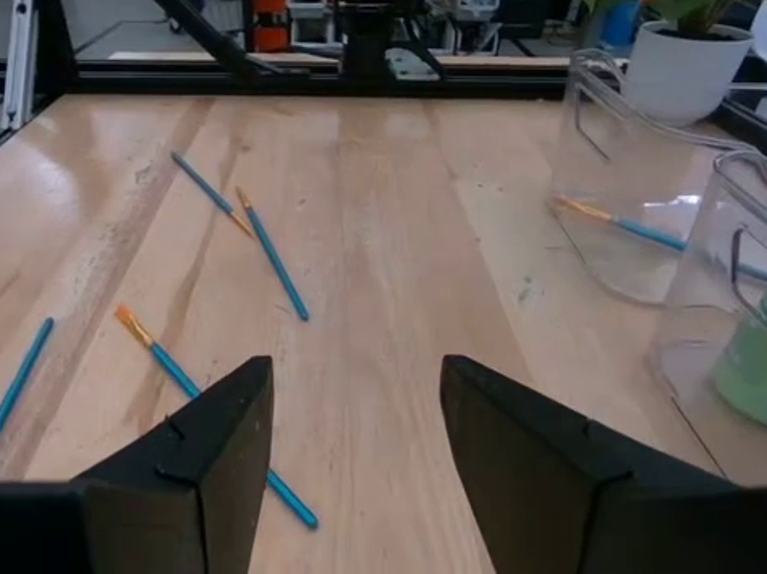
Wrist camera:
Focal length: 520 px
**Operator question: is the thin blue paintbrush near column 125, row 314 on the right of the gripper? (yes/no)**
No

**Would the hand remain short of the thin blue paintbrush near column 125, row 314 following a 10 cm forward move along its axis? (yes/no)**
Yes

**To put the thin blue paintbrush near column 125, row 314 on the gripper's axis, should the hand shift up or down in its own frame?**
Down

